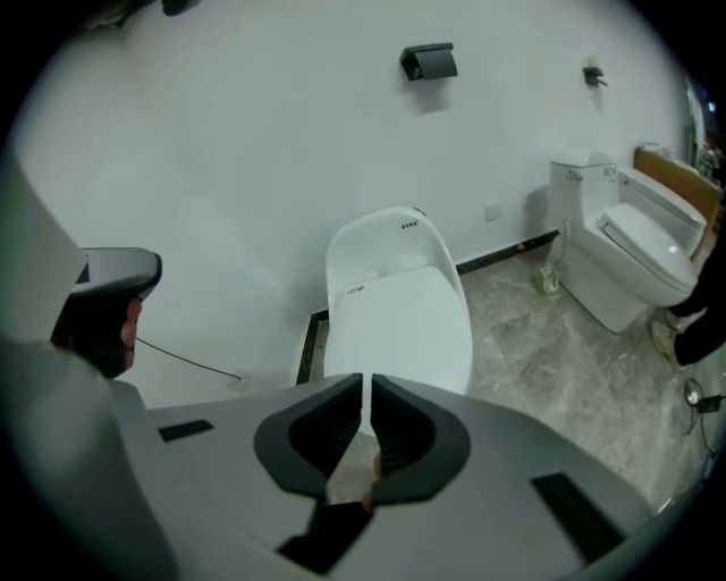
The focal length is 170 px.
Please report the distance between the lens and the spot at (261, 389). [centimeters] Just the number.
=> 65.0
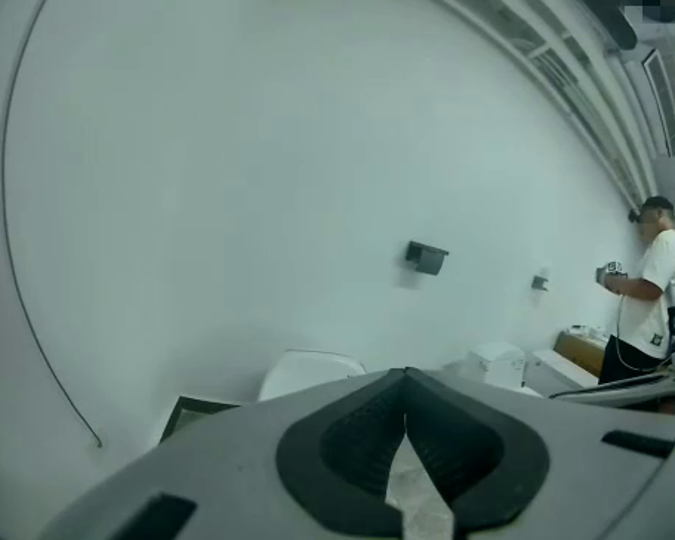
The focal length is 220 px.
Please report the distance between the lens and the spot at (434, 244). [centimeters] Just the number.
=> 105.9
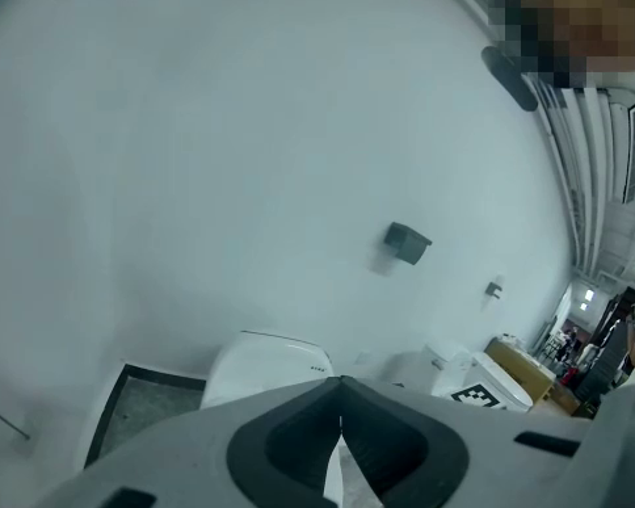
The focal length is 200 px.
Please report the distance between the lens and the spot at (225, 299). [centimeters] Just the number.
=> 74.7
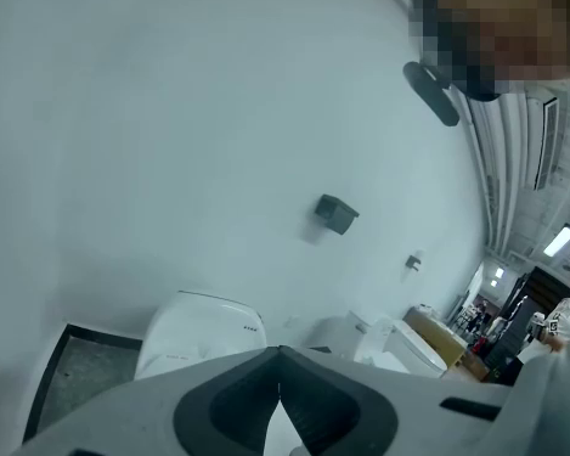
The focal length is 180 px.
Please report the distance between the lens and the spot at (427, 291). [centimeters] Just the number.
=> 195.1
